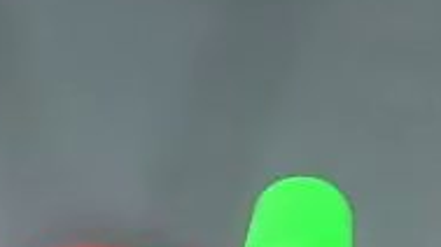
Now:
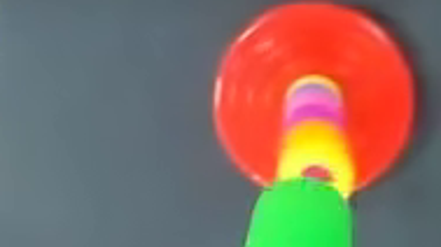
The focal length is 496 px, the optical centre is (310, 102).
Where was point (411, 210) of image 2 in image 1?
out of view
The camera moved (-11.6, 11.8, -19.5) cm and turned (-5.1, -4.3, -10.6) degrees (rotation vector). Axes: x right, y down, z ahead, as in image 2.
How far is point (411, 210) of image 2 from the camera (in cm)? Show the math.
Same point in image 1: out of view, so can't triangulate
Estimated depth ≈ 44.5 cm
